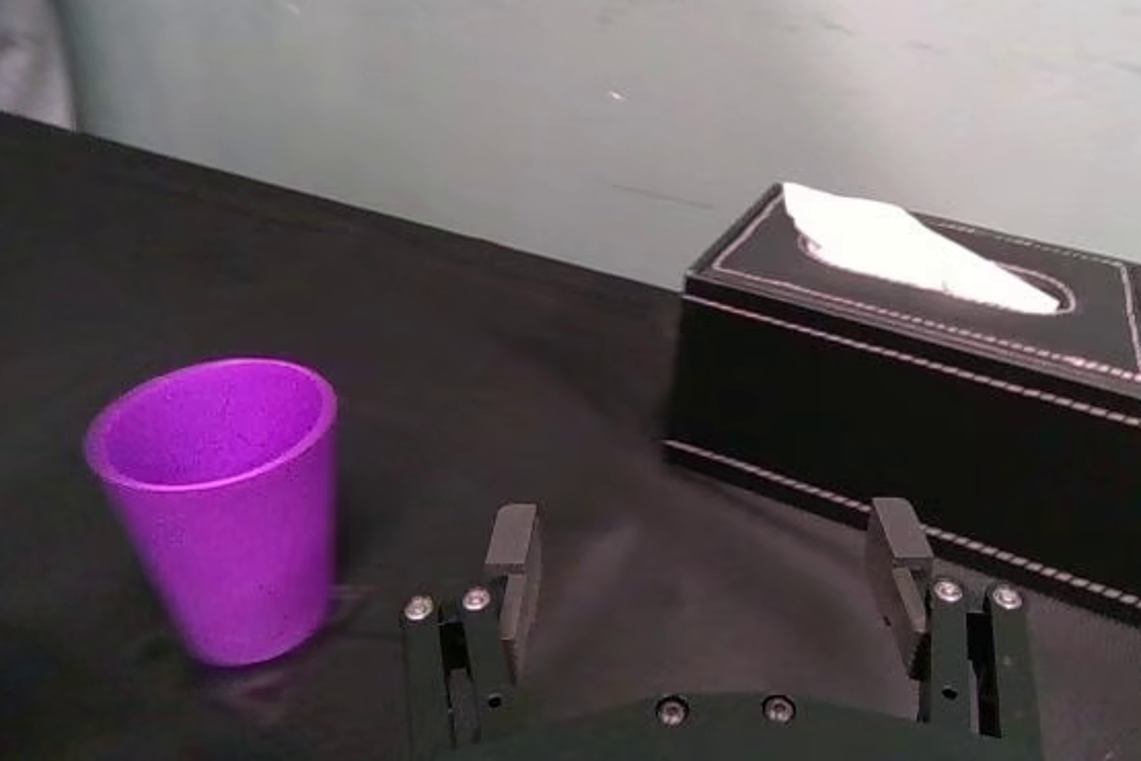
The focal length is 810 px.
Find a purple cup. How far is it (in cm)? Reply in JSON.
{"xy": [221, 502], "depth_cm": 21.5}
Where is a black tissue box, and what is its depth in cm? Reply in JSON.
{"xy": [975, 393], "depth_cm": 28.8}
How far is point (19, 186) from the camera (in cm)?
56.5
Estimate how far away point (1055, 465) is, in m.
0.286
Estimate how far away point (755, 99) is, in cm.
70.5
